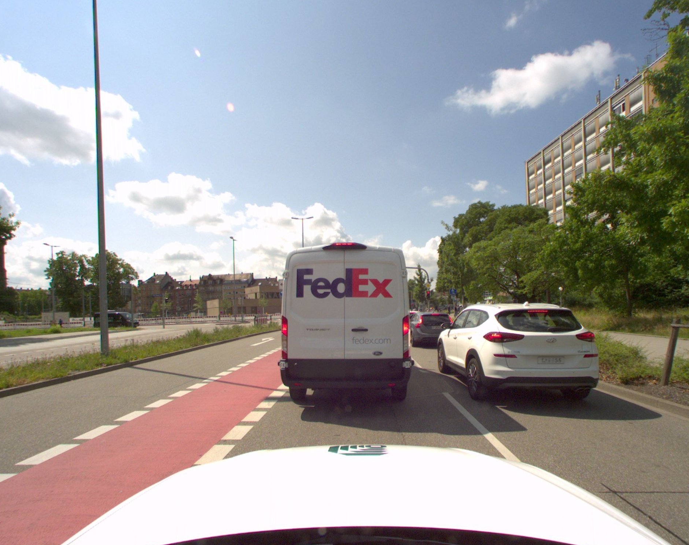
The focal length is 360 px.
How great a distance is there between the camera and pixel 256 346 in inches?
613

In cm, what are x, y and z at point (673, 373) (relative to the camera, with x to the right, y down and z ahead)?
(607, 184, 628)

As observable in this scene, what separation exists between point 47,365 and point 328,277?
8.28m

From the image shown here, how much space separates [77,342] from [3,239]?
33.6ft

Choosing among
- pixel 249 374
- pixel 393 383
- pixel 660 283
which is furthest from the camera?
pixel 660 283

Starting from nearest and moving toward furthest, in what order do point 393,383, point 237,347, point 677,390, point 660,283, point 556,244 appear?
point 393,383
point 677,390
point 237,347
point 556,244
point 660,283

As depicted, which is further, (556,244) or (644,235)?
(556,244)

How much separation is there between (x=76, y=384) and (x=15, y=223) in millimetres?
26105

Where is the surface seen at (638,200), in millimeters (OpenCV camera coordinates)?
(4893, -1158, 5980)

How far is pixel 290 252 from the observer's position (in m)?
5.59

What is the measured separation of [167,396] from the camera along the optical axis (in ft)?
20.8

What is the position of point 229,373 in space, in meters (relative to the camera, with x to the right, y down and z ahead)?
(-2.82, 2.46, 8.61)

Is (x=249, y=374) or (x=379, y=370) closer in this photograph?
(x=379, y=370)

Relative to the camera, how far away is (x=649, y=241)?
19.6 ft

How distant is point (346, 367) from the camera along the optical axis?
5.09 meters

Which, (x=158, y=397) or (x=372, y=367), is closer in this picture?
(x=372, y=367)

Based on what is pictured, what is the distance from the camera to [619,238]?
6.53 meters

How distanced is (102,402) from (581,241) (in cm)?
1870

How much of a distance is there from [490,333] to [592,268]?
13.4 meters

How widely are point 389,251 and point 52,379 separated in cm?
774

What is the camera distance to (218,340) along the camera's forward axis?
56.2 feet

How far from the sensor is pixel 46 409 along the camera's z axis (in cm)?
566

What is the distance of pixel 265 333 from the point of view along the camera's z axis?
23.2 metres
